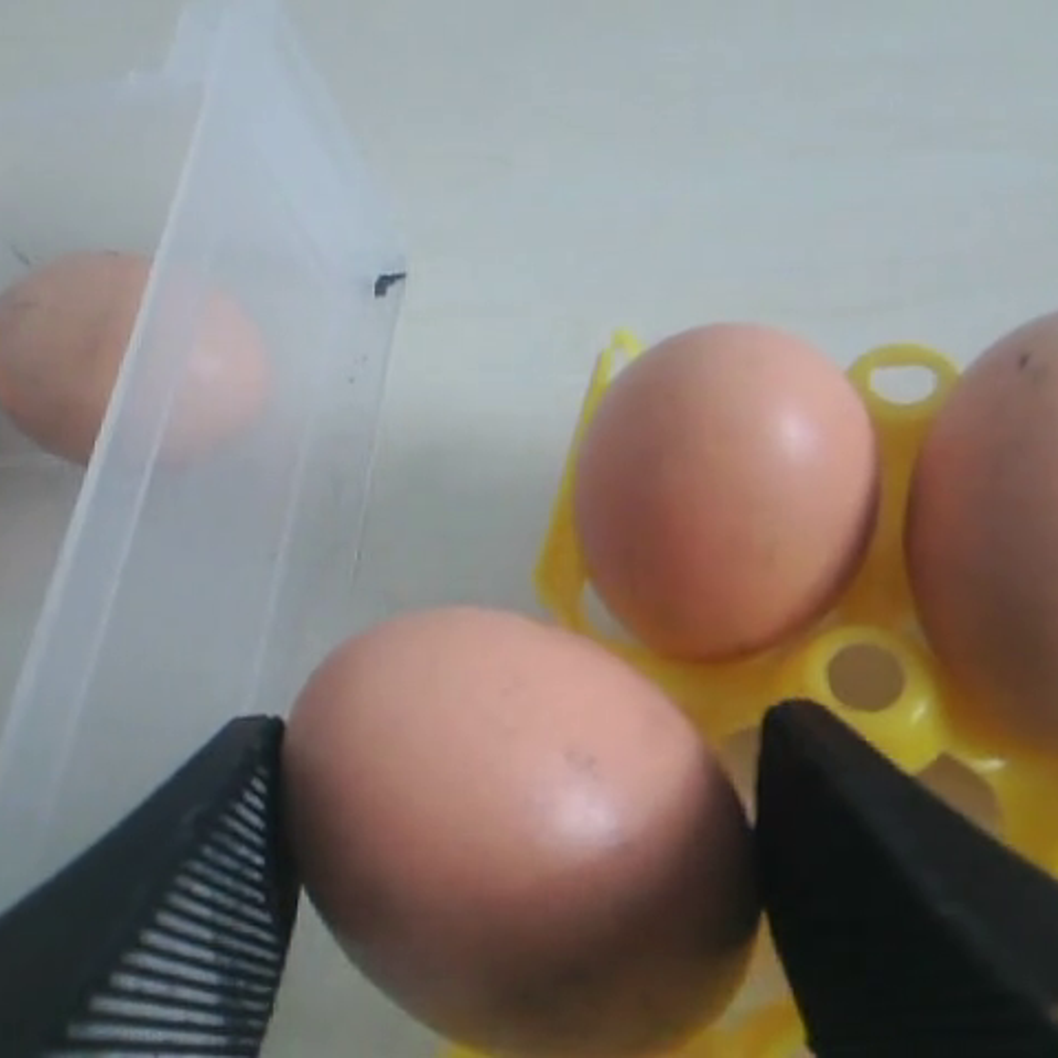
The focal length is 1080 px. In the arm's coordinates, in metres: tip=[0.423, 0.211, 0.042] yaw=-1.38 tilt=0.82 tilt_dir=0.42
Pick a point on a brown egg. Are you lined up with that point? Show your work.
Brown egg: at (514, 847)
Where the gripper would land if it went straight down: (523, 792)
Offset right in the picture ≈ 0.003 m
Offset up in the picture ≈ -0.009 m
Picture right, in the arm's axes = (cos(yaw), sin(yaw)) = (cos(-1.38), sin(-1.38)) = (0.190, -0.982)
Picture up, in the arm's axes = (-sin(yaw), cos(yaw)) = (0.982, 0.190)
Move = offset right · picture right + offset up · picture up = 0.003 · (0.190, -0.982) + (-0.009) · (0.982, 0.190) = (-0.008, -0.005) m
Goal = tip + move = (0.423, 0.211) + (-0.008, -0.005) = (0.415, 0.206) m
Distance to move = √((-0.008)² + (-0.005)²) = 0.009 m
Lined up (within 0.02 m)? 0.009 < 0.02, so yes
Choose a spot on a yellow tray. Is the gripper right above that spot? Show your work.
Yellow tray: at (871, 673)
Where the gripper would land if it went straight down: (523, 792)
Offset right in the picture ≈ 0.040 m
Offset up in the picture ≈ 0.018 m
Picture right, in the arm's axes = (cos(yaw), sin(yaw)) = (cos(-1.38), sin(-1.38)) = (0.190, -0.982)
Picture up, in the arm's axes = (-sin(yaw), cos(yaw)) = (0.982, 0.190)
Move = offset right · picture right + offset up · picture up = 0.040 · (0.190, -0.982) + 0.018 · (0.982, 0.190) = (0.025, -0.036) m
Goal = tip + move = (0.423, 0.211) + (0.025, -0.036) = (0.448, 0.175) m
Distance to move = √(0.025² + (-0.036)²) = 0.044 m
Lined up (within 0.02 m)? 0.044 ≥ 0.02, so no
